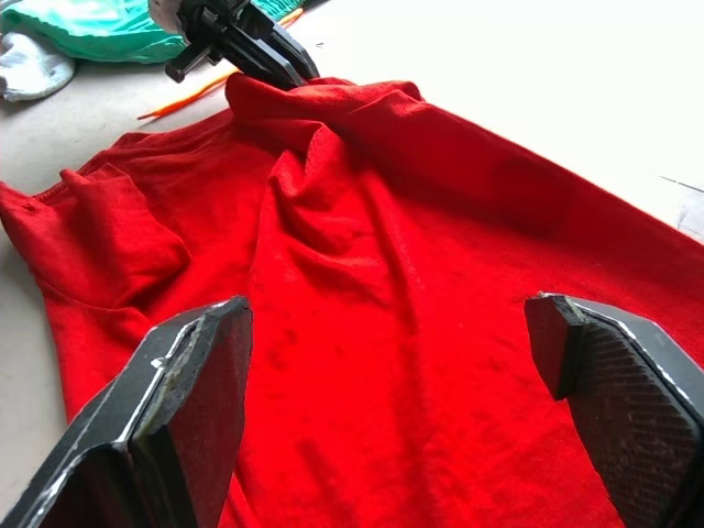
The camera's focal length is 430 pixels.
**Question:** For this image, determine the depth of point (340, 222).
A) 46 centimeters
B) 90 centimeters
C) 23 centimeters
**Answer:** C

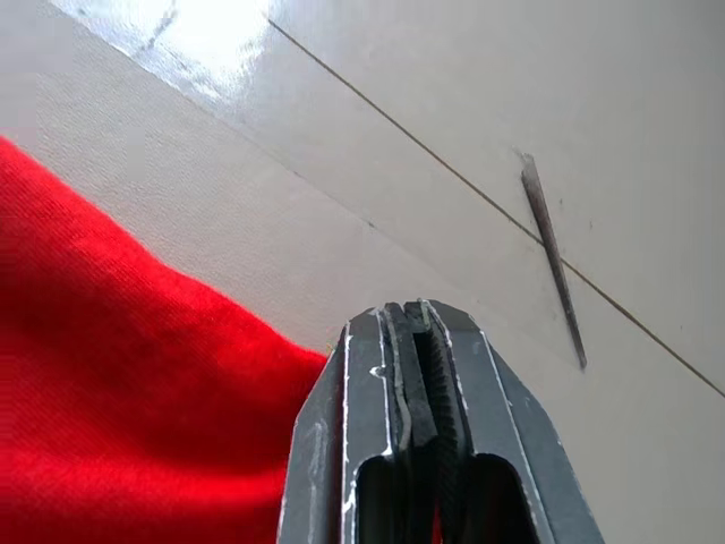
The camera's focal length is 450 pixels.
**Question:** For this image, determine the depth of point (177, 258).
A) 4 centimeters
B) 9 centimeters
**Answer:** B

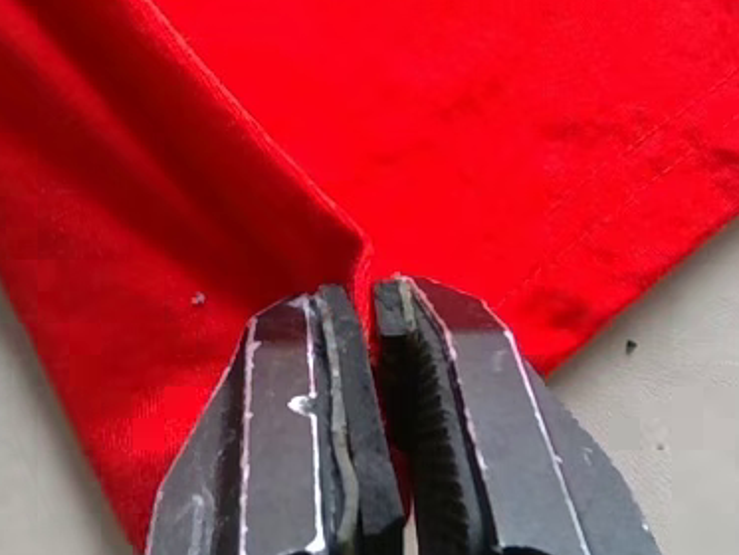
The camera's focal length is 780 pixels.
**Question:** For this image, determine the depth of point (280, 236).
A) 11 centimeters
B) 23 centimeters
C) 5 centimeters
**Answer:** A

